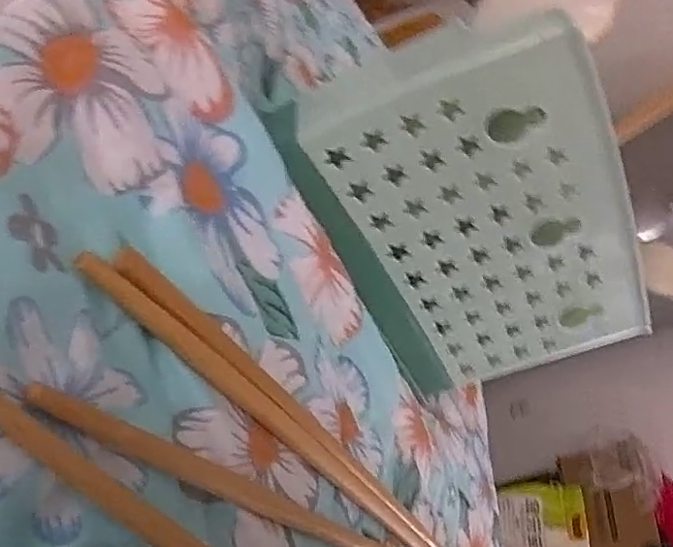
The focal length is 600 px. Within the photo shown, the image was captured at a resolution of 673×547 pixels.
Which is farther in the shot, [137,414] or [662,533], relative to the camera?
[662,533]

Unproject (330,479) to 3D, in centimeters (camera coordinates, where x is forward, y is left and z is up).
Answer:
(18.8, 0.1, -6.7)

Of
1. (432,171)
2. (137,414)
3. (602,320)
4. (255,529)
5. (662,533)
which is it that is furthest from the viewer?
(662,533)

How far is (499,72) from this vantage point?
213mm

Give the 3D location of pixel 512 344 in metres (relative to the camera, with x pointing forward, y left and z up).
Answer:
(0.311, -0.095, -0.034)

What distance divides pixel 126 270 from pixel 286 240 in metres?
0.091

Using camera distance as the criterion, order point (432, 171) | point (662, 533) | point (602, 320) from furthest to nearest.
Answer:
point (662, 533)
point (602, 320)
point (432, 171)

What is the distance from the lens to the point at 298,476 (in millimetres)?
171

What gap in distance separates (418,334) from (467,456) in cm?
11.6

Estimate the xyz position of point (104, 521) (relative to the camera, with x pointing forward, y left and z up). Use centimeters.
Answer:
(9.8, 4.3, -4.5)

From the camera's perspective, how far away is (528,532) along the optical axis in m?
1.492

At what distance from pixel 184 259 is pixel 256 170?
64mm

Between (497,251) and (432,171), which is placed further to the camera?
(497,251)

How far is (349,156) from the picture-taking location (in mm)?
240

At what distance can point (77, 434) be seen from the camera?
10.1 cm

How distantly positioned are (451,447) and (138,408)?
26.7cm

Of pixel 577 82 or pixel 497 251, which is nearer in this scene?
pixel 577 82

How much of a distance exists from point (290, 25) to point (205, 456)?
283mm

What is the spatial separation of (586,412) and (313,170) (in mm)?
2246

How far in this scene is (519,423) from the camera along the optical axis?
2304mm

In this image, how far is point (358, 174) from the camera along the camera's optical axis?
244mm

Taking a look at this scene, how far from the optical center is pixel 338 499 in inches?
7.52

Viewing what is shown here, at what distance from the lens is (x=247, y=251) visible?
0.618 ft
